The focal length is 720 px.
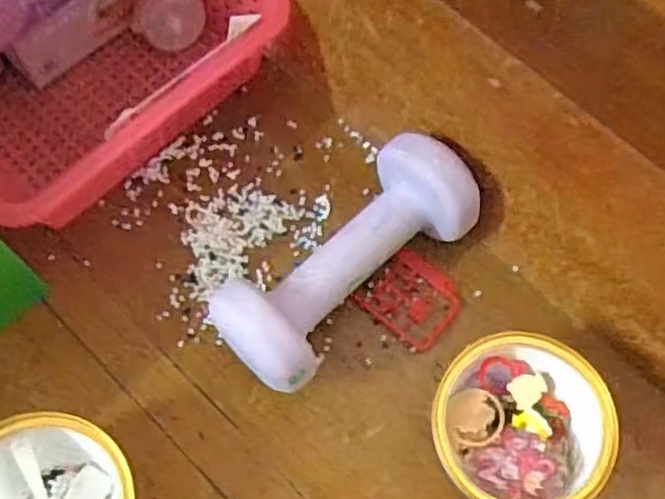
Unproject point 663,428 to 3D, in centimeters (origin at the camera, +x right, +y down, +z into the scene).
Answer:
(20.6, 11.1, 44.4)

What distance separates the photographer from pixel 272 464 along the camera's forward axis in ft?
1.45

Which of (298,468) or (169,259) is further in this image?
(169,259)

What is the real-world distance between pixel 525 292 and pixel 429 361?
0.08 m

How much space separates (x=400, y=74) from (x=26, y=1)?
233 millimetres

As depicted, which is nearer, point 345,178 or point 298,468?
point 298,468

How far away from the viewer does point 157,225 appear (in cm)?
49.7

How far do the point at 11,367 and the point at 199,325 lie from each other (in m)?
0.12

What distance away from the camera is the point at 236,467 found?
0.44 meters

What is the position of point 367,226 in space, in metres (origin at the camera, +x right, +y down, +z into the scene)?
(0.021, -0.014, 0.438)

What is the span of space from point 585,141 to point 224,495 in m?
0.29

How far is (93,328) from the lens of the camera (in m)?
0.47

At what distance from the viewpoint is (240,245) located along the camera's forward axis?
490 millimetres

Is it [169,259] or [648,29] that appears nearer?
[648,29]

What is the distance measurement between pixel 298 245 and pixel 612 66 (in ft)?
0.76

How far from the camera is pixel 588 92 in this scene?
1.186ft

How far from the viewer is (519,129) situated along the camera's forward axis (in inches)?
16.22

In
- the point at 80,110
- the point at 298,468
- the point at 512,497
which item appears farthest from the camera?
the point at 80,110

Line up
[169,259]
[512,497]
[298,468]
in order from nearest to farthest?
[512,497], [298,468], [169,259]

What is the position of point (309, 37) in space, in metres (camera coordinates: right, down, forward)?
(-0.016, -0.148, 0.500)

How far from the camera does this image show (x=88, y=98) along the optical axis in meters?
0.54

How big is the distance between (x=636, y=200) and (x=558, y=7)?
11.0 cm

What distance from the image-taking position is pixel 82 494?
0.42 metres
